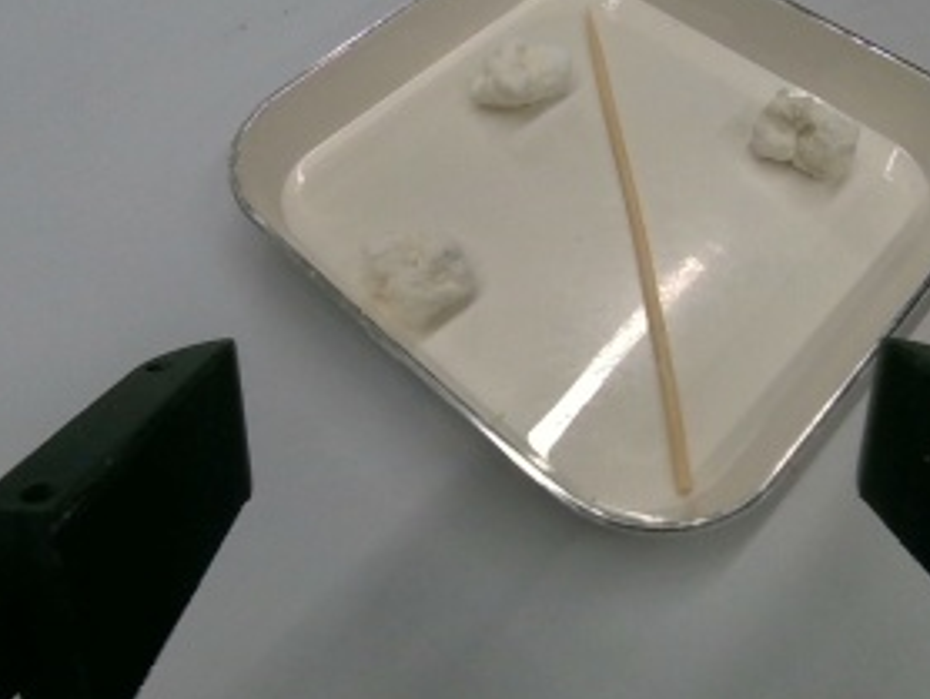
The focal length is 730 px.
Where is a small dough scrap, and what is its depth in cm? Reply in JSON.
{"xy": [523, 75], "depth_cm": 19.7}
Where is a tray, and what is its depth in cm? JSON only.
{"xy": [801, 259], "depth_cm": 18.0}
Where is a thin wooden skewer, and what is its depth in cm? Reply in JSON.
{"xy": [657, 329], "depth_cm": 17.0}
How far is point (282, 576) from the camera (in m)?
0.147
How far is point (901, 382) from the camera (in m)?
0.088
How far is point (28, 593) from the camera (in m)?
0.061
